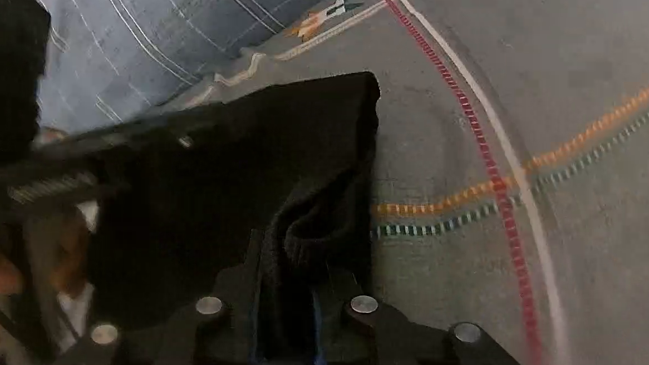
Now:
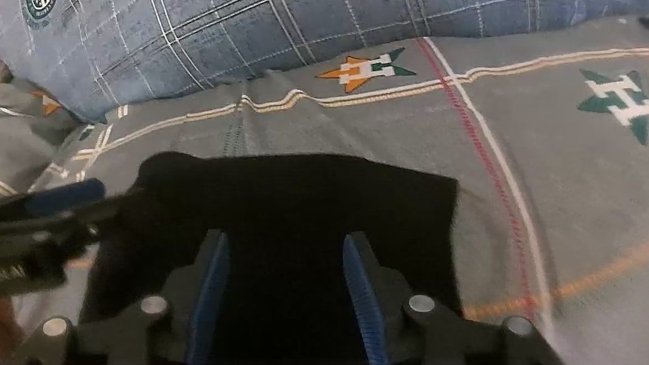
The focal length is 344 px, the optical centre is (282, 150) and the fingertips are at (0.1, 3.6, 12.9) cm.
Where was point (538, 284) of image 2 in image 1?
[507, 160]
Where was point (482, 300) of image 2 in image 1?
[438, 192]
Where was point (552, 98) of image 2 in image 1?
out of view
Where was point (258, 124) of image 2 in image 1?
[228, 94]
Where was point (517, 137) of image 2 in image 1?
[463, 21]
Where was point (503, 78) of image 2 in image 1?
out of view
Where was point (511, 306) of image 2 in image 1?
[475, 192]
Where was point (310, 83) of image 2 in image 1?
[274, 46]
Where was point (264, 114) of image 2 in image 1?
[234, 86]
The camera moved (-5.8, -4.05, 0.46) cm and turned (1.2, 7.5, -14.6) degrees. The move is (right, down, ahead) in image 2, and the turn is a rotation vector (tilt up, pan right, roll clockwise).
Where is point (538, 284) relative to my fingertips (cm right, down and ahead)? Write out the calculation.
Same point in image 1: (507, 160)
Lens distortion: too large to triangulate
Depth by eye ~ 13.1 cm
Right of the camera ~ 13.3 cm
Down from the camera ~ 6.9 cm
From the fingertips = (right, down, depth) - fingertips = (13.3, 6.9, 13.1) - (0.1, 3.6, 12.9) = (13.2, 3.3, 0.2) cm
Between the fingers? no
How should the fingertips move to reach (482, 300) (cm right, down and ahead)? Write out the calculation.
Same point in image 1: (438, 192)
Lens distortion: too large to triangulate
Depth by eye ~ 14.1 cm
Right of the camera ~ 10.2 cm
Down from the camera ~ 7.6 cm
From the fingertips = (right, down, depth) - fingertips = (10.2, 7.6, 14.1) - (0.1, 3.6, 12.9) = (10.1, 4.0, 1.2) cm
Between the fingers? no
